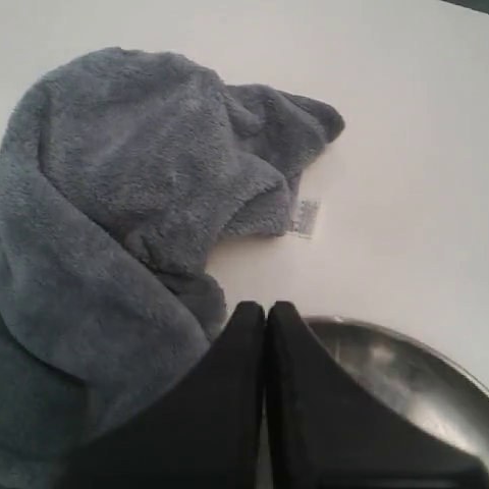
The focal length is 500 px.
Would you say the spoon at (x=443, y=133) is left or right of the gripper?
not in this picture

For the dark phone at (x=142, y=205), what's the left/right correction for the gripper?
can't see any dark phone

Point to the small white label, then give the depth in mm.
(x=305, y=217), 349 millimeters

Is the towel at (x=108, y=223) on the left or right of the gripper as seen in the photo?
left

